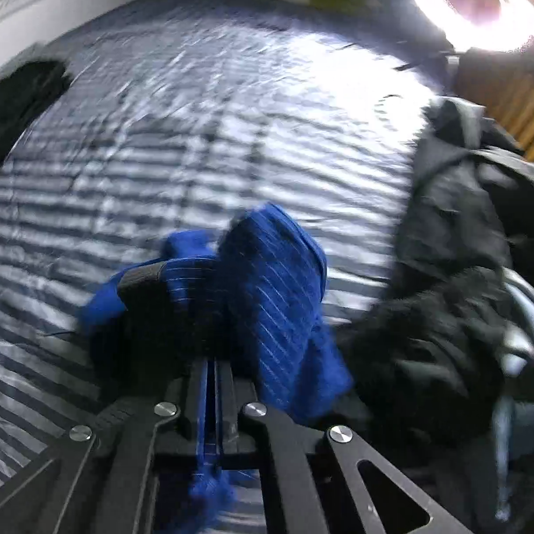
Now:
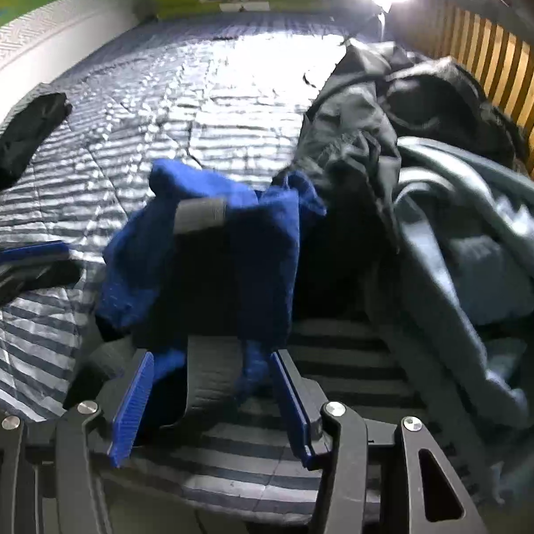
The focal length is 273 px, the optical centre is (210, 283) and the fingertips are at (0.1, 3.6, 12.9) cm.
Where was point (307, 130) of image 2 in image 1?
[412, 216]
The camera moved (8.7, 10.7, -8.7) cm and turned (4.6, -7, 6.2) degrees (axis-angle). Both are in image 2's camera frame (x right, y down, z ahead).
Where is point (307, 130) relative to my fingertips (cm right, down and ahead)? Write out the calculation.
In image 1: (412, 216)
Lens distortion: too large to triangulate
Estimated depth ~ 25.6 cm
Right of the camera ~ 10.8 cm
Down from the camera ~ -17.1 cm
Offset = (right, down, depth) - fingertips = (10.8, -17.1, 25.6) - (0.1, 3.6, 12.9) = (10.7, -20.7, 12.7) cm
Between the fingers? no
